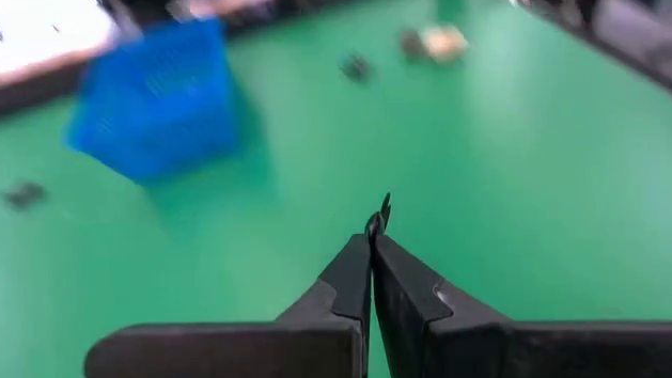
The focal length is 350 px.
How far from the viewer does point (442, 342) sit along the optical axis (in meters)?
0.050

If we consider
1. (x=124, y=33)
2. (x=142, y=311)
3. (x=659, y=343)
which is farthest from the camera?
(x=124, y=33)

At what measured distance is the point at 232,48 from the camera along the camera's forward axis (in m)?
0.397

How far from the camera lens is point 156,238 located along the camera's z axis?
0.239 metres

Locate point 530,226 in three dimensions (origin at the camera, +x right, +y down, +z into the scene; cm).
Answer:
(10.5, 2.0, 18.4)

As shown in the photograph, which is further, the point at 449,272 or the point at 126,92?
the point at 126,92

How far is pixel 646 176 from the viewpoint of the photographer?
0.186m

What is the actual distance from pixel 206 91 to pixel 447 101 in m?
0.175

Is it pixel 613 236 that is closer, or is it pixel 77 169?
pixel 613 236

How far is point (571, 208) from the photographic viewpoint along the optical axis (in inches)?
7.27

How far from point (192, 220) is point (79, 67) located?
31.7 centimetres

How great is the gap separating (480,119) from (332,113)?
11.2 cm

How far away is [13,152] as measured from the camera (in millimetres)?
359

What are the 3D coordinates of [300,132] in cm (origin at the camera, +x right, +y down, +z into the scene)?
(-2.8, -4.4, 27.6)

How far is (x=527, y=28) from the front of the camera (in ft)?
0.971

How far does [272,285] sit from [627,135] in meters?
0.230

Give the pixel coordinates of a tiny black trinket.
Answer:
[381,214]

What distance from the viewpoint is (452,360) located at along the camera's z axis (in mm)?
47
